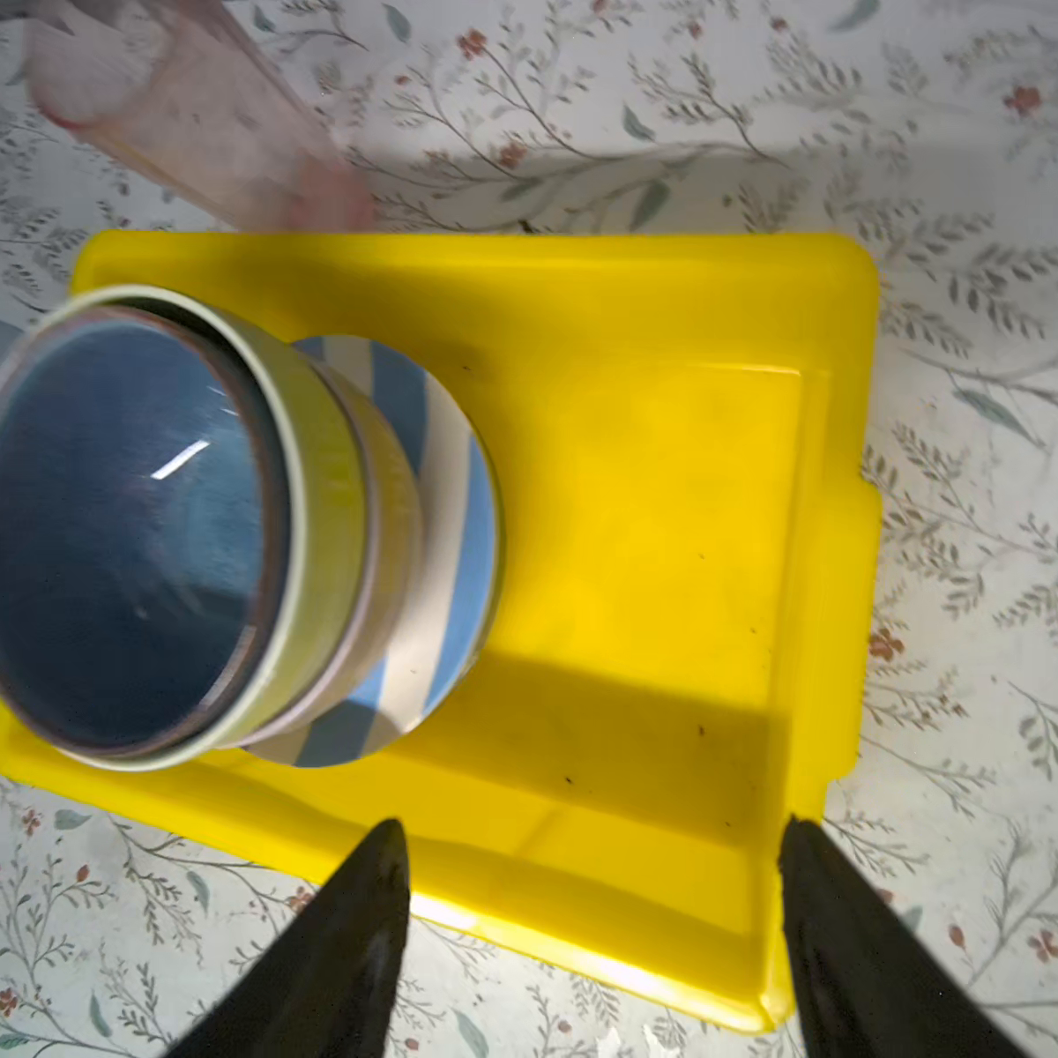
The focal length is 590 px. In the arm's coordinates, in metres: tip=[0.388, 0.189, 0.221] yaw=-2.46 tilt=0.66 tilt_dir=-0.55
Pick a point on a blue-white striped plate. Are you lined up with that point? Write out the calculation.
Blue-white striped plate: at (427, 659)
Spot straight below the gripper: (698, 690)
Error right in the picture ~ -0.123 m
Error up in the picture ~ 0.016 m
Picture right, in the arm's axes = (cos(yaw), sin(yaw)) = (cos(-2.46), sin(-2.46)) = (-0.777, -0.630)
Picture up, in the arm's axes = (-sin(yaw), cos(yaw)) = (0.630, -0.777)
Move = error right * picture right + error up * picture up = -0.123 * (-0.777, -0.630) + 0.016 * (0.630, -0.777) = (0.106, 0.065) m
Goal = tip + move = (0.388, 0.189) + (0.106, 0.065) = (0.494, 0.254) m
Length of the move = sqrt(0.106**2 + 0.065**2) = 0.124 m
Lined up (within 0.02 m)? 0.124 >= 0.02, so no
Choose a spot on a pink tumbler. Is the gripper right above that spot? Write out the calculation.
Pink tumbler: at (191, 112)
Spot straight below the gripper: (698, 690)
Error right in the picture ~ -0.191 m
Error up in the picture ~ 0.230 m
Picture right, in the arm's axes = (cos(yaw), sin(yaw)) = (cos(-2.46), sin(-2.46)) = (-0.777, -0.630)
Picture up, in the arm's axes = (-sin(yaw), cos(yaw)) = (0.630, -0.777)
Move = error right * picture right + error up * picture up = -0.191 * (-0.777, -0.630) + 0.230 * (0.630, -0.777) = (0.293, -0.058) m
Goal = tip + move = (0.388, 0.189) + (0.293, -0.058) = (0.681, 0.131) m
Length of the move = sqrt(0.293**2 + (-0.058)**2) = 0.299 m
Lined up (within 0.02 m)? 0.299 >= 0.02, so no
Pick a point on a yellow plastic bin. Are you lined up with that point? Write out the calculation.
Yellow plastic bin: at (656, 372)
Spot straight below the gripper: (698, 690)
Error right in the picture ~ -0.017 m
Error up in the picture ~ 0.150 m
Picture right, in the arm's axes = (cos(yaw), sin(yaw)) = (cos(-2.46), sin(-2.46)) = (-0.777, -0.630)
Picture up, in the arm's axes = (-sin(yaw), cos(yaw)) = (0.630, -0.777)
Move = error right * picture right + error up * picture up = -0.017 * (-0.777, -0.630) + 0.150 * (0.630, -0.777) = (0.108, -0.106) m
Goal = tip + move = (0.388, 0.189) + (0.108, -0.106) = (0.496, 0.083) m
Length of the move = sqrt(0.108**2 + (-0.106)**2) = 0.151 m
Lined up (within 0.02 m)? 0.151 >= 0.02, so no
